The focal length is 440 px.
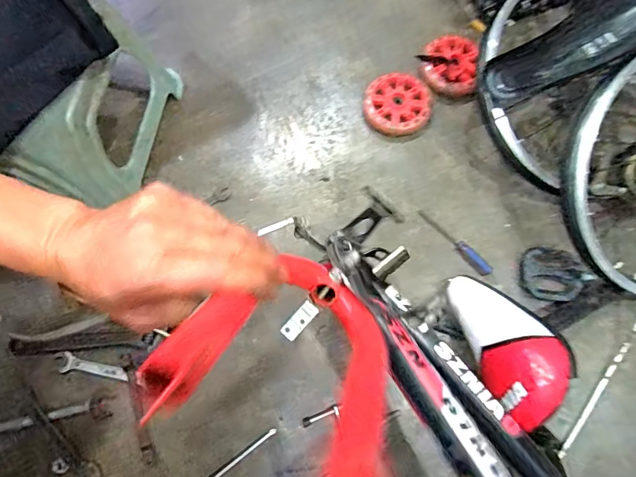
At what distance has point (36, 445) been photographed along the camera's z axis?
21.69 inches

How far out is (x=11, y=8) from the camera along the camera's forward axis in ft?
1.352

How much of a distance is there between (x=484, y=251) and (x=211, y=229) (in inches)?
17.61

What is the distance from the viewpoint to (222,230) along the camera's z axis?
0.995ft

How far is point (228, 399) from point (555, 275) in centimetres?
46.3

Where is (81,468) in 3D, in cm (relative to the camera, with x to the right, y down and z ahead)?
(-29.8, 28.9, 54.3)

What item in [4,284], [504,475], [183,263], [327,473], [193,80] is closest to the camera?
[183,263]

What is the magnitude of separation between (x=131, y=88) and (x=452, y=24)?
0.535 metres

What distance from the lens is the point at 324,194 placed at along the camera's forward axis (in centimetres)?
64.5

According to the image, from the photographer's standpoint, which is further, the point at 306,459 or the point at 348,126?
the point at 348,126

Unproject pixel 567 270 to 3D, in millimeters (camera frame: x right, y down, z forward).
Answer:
(331, 42, 592)

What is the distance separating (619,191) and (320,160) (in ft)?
1.316

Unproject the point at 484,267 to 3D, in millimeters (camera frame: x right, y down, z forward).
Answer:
(228, 39, 604)

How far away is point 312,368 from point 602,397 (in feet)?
1.221

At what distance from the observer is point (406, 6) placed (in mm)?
741

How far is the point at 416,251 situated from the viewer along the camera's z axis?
24.75 inches

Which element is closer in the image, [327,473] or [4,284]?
[327,473]

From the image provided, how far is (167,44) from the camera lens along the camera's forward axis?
71.3 cm

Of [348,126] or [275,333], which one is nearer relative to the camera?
[275,333]

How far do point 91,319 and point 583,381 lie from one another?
2.144 feet

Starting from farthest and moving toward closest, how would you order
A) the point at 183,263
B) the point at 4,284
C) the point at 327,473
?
the point at 4,284 → the point at 327,473 → the point at 183,263

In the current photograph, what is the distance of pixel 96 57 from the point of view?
474 millimetres

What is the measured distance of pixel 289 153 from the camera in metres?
0.668
